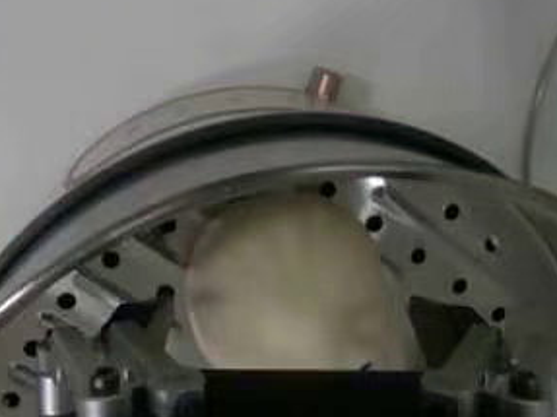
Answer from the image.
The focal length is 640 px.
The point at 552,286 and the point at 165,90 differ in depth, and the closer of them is the point at 552,286.
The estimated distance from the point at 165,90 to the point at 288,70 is 74 millimeters.
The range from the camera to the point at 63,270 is 198 millimeters.
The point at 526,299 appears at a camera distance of 286 millimeters.
